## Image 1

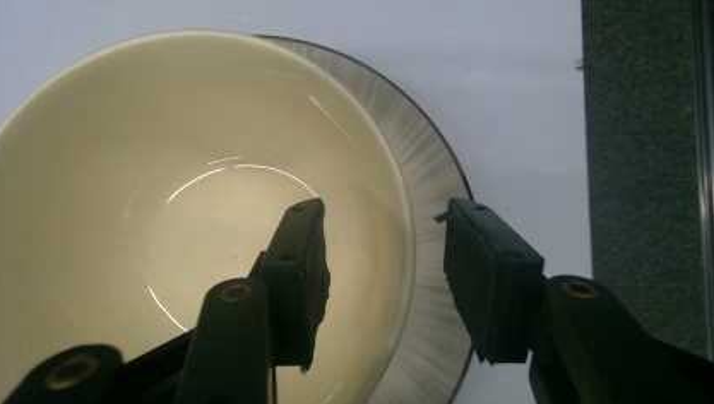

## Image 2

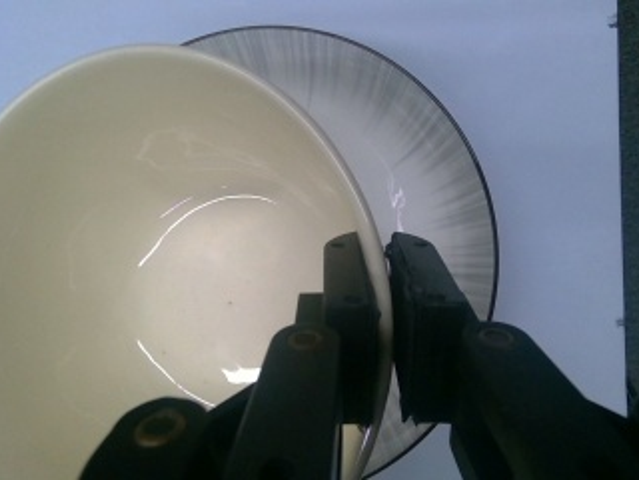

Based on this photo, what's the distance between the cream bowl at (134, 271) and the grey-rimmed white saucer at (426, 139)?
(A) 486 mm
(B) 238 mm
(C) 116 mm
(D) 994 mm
C
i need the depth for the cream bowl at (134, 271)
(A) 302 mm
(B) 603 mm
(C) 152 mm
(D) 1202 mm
C
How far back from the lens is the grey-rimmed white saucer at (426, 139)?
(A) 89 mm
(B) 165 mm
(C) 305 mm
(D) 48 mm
B
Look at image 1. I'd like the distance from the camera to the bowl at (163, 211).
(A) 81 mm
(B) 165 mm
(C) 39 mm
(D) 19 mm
B
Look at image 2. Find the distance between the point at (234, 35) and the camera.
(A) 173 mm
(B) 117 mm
A
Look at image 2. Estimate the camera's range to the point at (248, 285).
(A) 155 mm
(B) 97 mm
A
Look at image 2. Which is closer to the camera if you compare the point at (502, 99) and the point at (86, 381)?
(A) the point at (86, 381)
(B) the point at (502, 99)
A
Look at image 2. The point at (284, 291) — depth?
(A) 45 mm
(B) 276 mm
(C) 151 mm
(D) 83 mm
C
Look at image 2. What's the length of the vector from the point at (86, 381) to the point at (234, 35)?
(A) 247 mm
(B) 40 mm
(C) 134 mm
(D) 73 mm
C
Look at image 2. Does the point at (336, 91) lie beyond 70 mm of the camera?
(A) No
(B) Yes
B
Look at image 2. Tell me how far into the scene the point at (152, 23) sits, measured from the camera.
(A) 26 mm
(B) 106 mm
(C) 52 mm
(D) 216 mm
D
